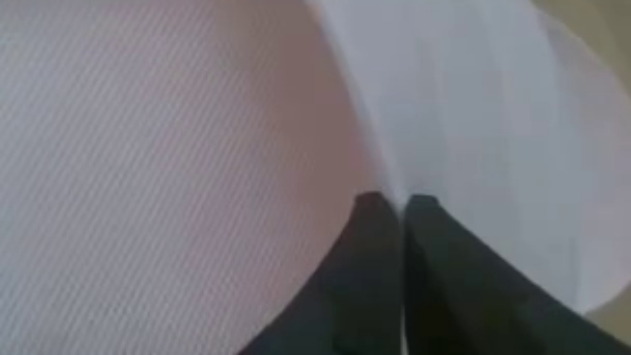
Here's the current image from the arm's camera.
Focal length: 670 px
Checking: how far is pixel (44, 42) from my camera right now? Looks like 5.2 inches.
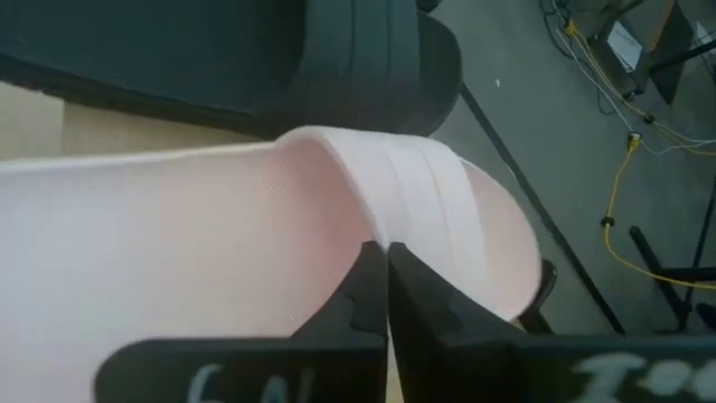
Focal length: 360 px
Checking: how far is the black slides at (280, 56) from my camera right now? Looks like 6.9 inches.
